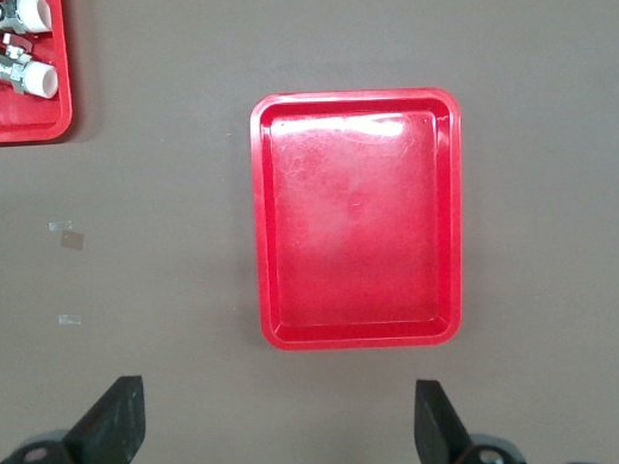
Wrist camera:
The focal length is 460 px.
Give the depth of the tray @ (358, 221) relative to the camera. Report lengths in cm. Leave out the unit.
61.9

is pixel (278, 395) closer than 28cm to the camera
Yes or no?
no

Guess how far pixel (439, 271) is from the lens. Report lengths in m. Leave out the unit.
0.624

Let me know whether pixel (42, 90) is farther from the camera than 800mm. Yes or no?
no

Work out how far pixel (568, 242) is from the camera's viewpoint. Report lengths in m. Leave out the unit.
0.621

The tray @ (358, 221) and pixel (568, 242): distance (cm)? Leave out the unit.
28.8

